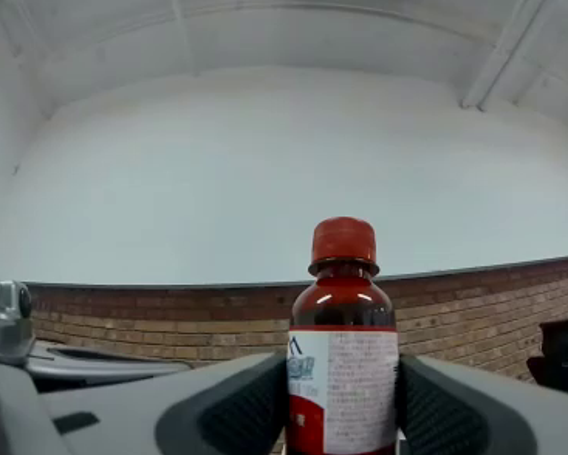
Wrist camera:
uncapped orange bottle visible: No
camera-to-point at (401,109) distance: 143.3 cm
